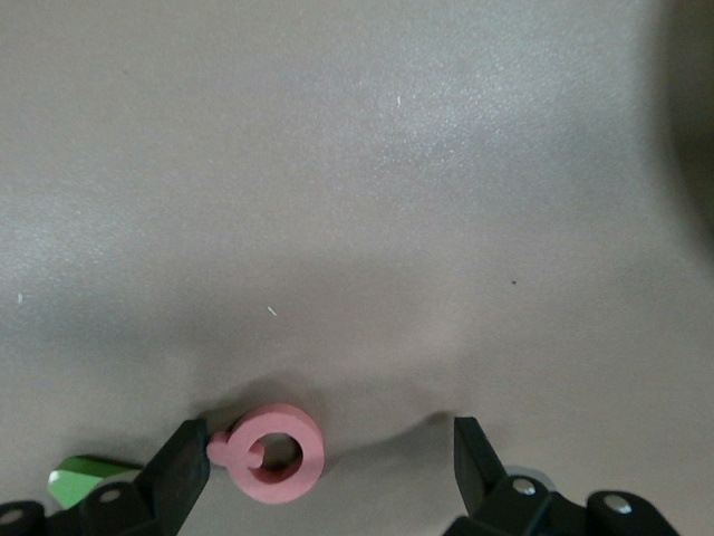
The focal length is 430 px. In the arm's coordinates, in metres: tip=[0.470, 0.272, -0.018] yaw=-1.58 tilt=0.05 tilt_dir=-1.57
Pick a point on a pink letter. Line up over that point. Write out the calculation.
Pink letter: pixel (273, 452)
Where the gripper would land: (331, 427)
Gap right in the image ≈ -0.020 m
Gap up in the image ≈ -0.002 m
Image right, in the arm's axes = (cos(yaw), sin(yaw)) = (cos(-1.58), sin(-1.58)) = (-0.009, -1.000)
Image up, in the arm's axes = (-sin(yaw), cos(yaw)) = (1.000, -0.009)
Move = gap right × image right + gap up × image up = -0.020 × (-0.009, -1.000) + (-0.002) × (1.000, -0.009) = (-0.002, 0.020) m
Target = tip + move = (0.470, 0.272) + (-0.002, 0.020) = (0.468, 0.292) m
Distance to move = √((-0.002)² + 0.020²) = 0.02010 m
Lined up before moving (within 0.02 m)? 0.02010 ≥ 0.02, so no
